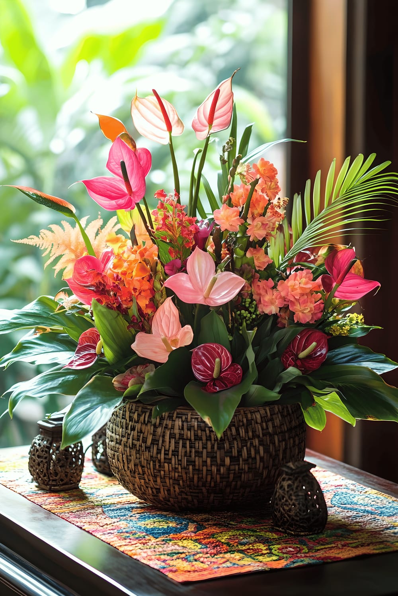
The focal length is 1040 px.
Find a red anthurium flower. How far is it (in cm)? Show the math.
Pixel: (123, 178)
Endpoints: (104, 208), (138, 148)
Apparent span = sqrt((138 - 104)^2 + (208 - 148)^2) = 69 px
Actual span: about 10.2 cm
Depth = focal length * actual span / apparent span = 1040 * 10.2 / 69 = 153.7 cm
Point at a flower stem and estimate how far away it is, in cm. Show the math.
Pixel: (198, 178)
Endpoints: (192, 216), (207, 136)
Apparent span = sqrt((207 - 192)^2 + (216 - 136)^2) = 81 px
Actual span: about 12.7 cm
Depth = focal length * actual span / apparent span = 1040 * 12.7 / 81 = 163.1 cm
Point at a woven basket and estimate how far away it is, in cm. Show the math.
Pixel: (201, 456)
Endpoints: (108, 458), (303, 453)
Apparent span = sqrt((303 - 108)^2 + (458 - 453)^2) = 195 px
Actual span: about 28.2 cm
Depth = focal length * actual span / apparent span = 1040 * 28.2 / 195 = 150.4 cm
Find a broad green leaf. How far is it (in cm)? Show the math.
Pixel: (50, 384)
Endpoints: (9, 397), (98, 369)
Apparent span = sqrt((98 - 9)^2 + (397 - 369)^2) = 93 px
Actual span: about 13.6 cm
Depth = focal length * actual span / apparent span = 1040 * 13.6 / 93 = 152.1 cm
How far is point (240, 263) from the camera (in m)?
1.54
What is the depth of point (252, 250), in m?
1.53
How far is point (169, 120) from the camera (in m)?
1.60
